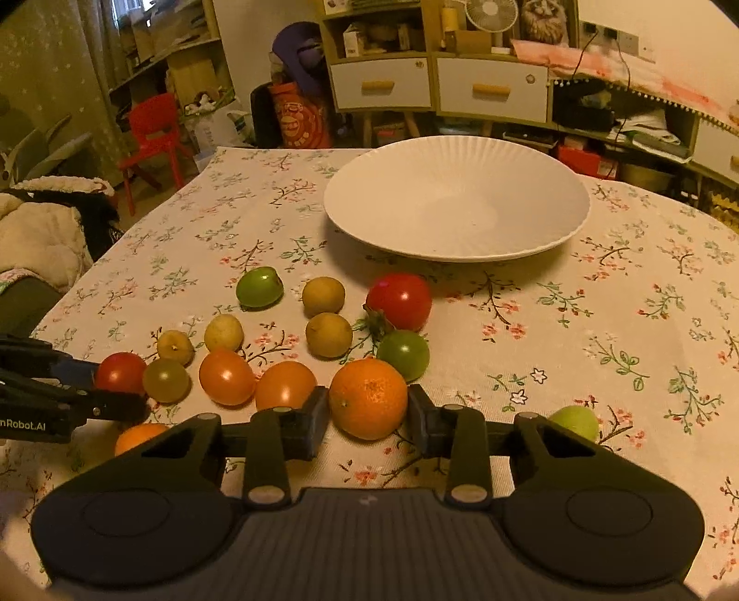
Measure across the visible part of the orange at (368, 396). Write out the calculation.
Actual size ≈ 3.8 cm
Opposite edges: (368, 357), (368, 441)
Size in pixels = 441 - 357 = 84 px
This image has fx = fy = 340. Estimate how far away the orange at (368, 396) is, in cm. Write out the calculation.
Distance = focal length · actual size / size in pixels = 340 · 3.8 / 84 = 15.4 cm
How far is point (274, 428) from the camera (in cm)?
8.4
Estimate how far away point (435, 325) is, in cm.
20.1
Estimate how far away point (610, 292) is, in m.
0.195
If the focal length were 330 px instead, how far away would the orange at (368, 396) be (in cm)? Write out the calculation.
Distance = focal length · actual size / size in pixels = 330 · 3.8 / 84 = 14.9 cm
